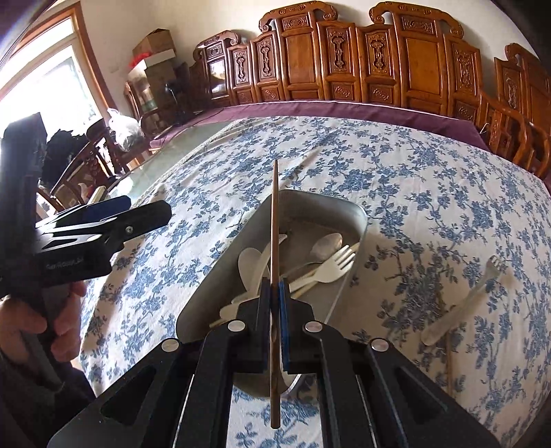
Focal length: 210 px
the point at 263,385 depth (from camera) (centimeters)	15.4
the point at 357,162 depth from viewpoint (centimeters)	35.8
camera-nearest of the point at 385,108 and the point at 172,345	point at 172,345
